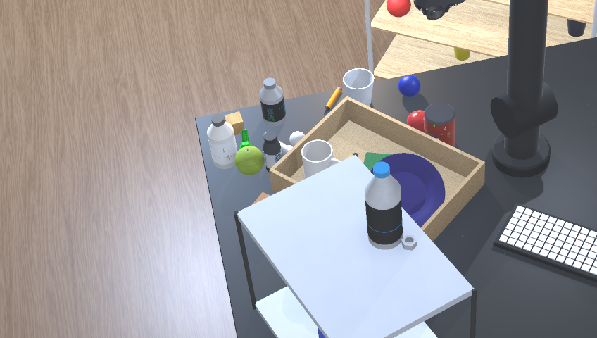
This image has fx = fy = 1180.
### Measured from the camera, is the can at (441, 122) farther than the point at (343, 232)?
Yep

### What's the z-distance of the block at (235, 122) from the camera? Use feet. A rough figure will do. Tell me briefly.
About 10 ft.

### What distance separates the point at (277, 174) from the camera? Use feet. A rough figure will do. Tell me briefly.
Around 9 ft.

